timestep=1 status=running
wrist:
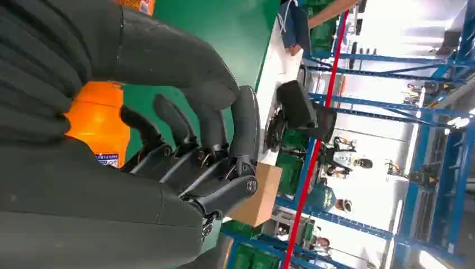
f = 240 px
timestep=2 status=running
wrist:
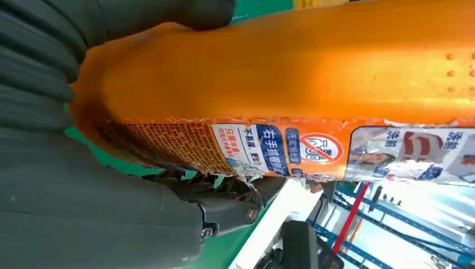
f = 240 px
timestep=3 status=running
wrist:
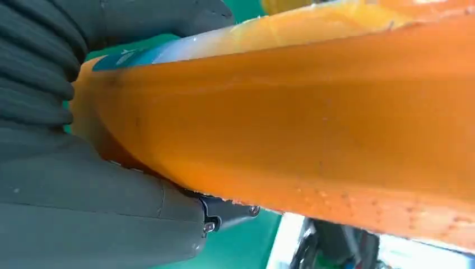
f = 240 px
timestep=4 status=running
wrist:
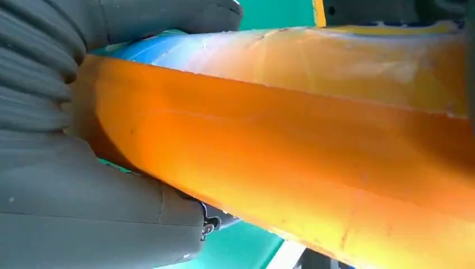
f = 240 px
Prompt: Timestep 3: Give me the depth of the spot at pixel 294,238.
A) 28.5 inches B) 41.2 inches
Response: A) 28.5 inches

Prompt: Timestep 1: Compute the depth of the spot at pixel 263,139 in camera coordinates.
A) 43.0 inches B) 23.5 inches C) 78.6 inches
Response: A) 43.0 inches

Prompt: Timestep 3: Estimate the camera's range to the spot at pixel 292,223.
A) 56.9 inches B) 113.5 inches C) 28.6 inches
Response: C) 28.6 inches

